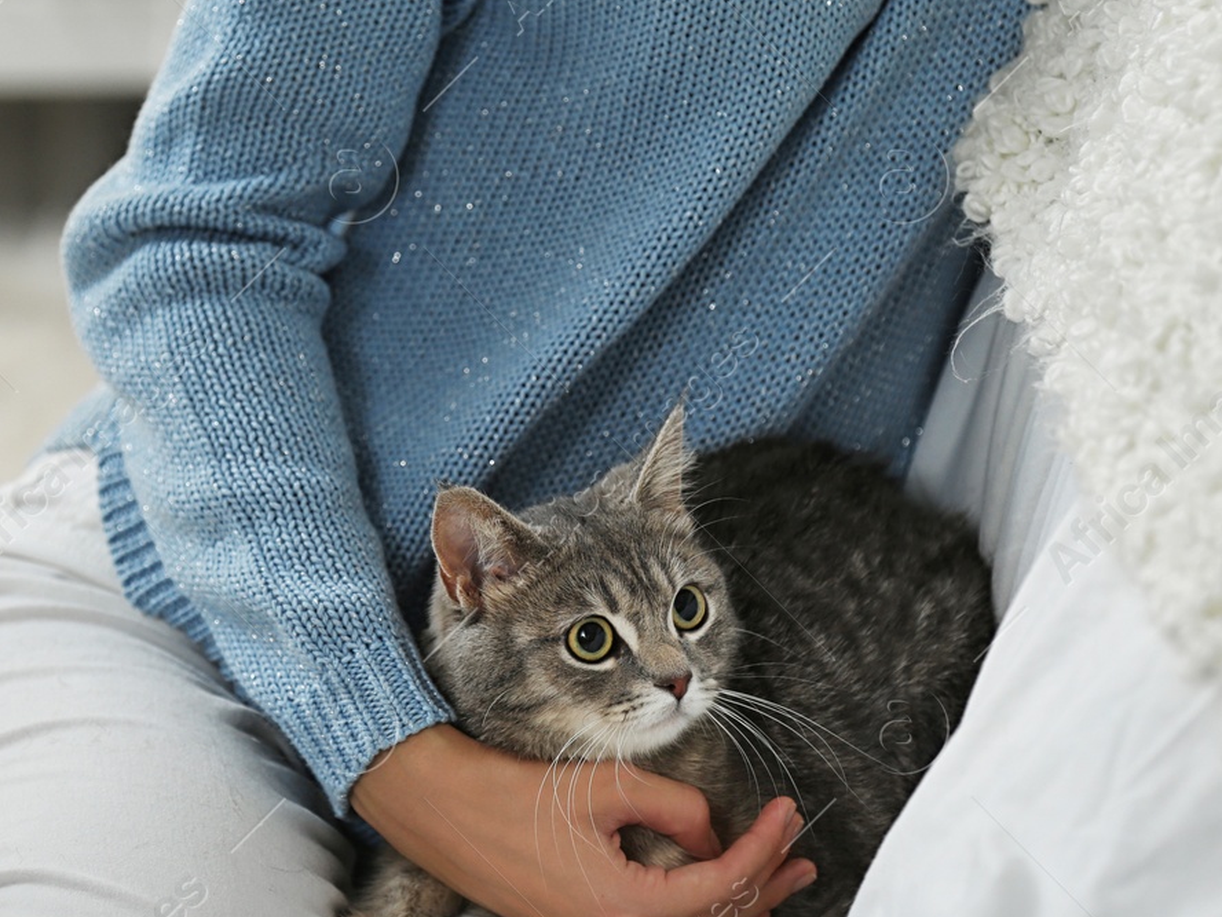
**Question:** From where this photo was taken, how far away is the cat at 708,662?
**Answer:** 30.7 inches.

